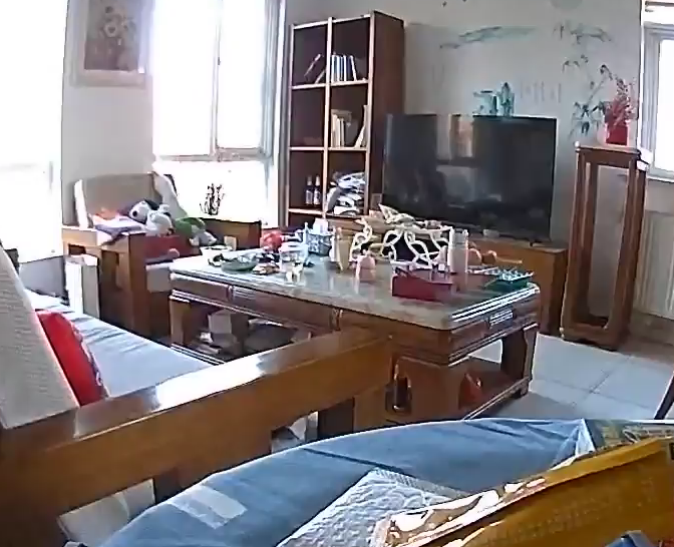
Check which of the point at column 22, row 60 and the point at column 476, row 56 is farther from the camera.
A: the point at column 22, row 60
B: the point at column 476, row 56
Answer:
B
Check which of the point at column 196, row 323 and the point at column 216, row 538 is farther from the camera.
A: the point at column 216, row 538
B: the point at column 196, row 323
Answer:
B
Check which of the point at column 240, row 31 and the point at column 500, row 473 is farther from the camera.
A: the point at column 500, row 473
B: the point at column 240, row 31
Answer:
B
